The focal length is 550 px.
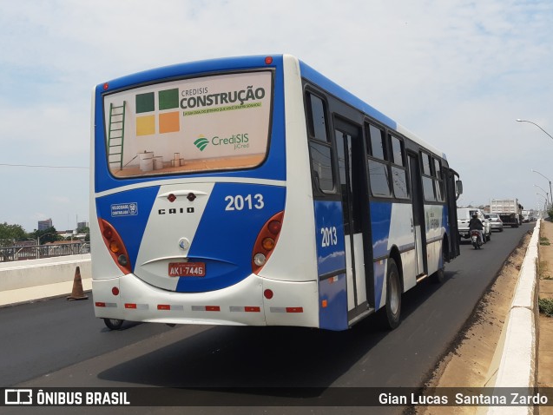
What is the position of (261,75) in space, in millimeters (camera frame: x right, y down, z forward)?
(-148, -1333, 5574)

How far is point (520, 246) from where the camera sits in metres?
27.6

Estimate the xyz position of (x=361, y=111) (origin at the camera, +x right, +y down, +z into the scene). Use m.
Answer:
(1.16, -1.31, 7.54)

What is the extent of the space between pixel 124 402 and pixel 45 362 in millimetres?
2363

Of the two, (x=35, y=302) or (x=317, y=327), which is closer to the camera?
(x=317, y=327)

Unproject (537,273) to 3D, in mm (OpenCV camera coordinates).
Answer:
(6476, 1645, 13732)

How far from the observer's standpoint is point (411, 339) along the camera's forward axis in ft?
25.7

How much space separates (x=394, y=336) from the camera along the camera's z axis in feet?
26.4

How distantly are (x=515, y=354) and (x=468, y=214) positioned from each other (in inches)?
1080

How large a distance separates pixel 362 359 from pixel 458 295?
5.85 m

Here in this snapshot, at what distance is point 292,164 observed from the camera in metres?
5.36

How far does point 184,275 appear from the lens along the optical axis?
18.6 ft

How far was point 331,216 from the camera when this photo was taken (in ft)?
19.4

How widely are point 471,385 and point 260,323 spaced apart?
7.95ft

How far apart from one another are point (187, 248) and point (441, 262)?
9.12 metres

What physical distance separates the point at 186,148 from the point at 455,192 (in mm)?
11395

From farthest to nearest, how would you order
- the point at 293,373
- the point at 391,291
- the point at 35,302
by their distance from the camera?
the point at 35,302, the point at 391,291, the point at 293,373

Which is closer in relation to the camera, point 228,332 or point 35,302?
point 228,332

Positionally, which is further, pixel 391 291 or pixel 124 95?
pixel 391 291

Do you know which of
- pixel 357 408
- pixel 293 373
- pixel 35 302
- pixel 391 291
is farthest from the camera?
pixel 35 302

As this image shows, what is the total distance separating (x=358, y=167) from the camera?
7329 mm

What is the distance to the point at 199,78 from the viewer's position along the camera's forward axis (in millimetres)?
5870

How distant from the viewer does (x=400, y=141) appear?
9744 mm
